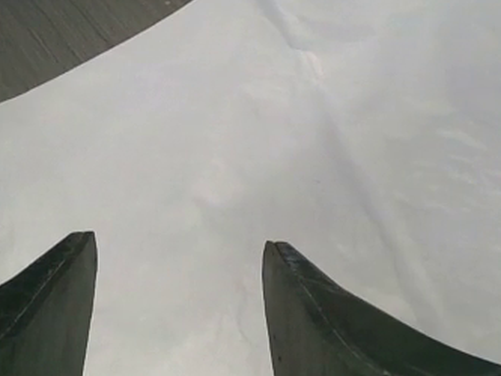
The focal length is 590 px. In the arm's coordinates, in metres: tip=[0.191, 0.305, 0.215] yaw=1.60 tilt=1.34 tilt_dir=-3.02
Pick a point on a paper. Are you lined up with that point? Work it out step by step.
Paper: pixel (423, 104)
Going straight down, the gripper lands at: (311, 366)
Error right in the picture ≈ 0.078 m
Error up in the picture ≈ 0.145 m
Picture right, in the arm's axes = (cos(yaw), sin(yaw)) = (cos(1.60), sin(1.60)) = (-0.029, 1.000)
Picture up, in the arm's axes = (-sin(yaw), cos(yaw)) = (-1.000, -0.029)
Move = error right * picture right + error up * picture up = 0.078 * (-0.029, 1.000) + 0.145 * (-1.000, -0.029) = (-0.147, 0.074) m
New position = tip + move = (0.191, 0.305) + (-0.147, 0.074) = (0.044, 0.379) m
Length of the move = sqrt((-0.147)^2 + 0.074^2) = 0.165 m
Lined up (within 0.02 m)? 0.165 >= 0.02, so no
